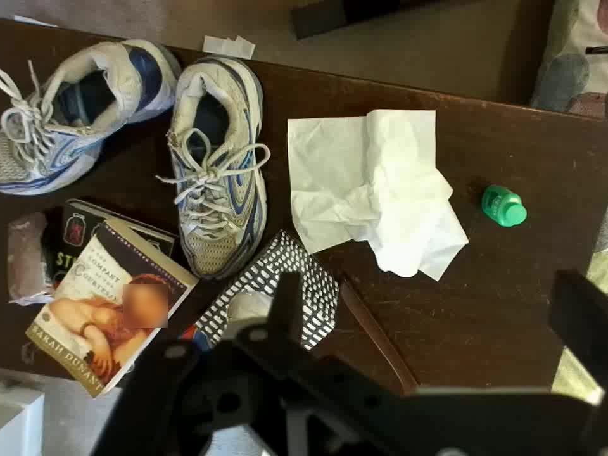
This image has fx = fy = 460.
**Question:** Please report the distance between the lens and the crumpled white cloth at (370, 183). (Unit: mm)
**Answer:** About 559 mm.

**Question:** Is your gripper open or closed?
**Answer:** Open

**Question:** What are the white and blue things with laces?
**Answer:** A pair of sneakers

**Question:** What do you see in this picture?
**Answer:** A dark wooden table holds a pair of worn sneakers, some books, crumpled white tissue, a small green bottle and a few other items, with a black gripper in front.

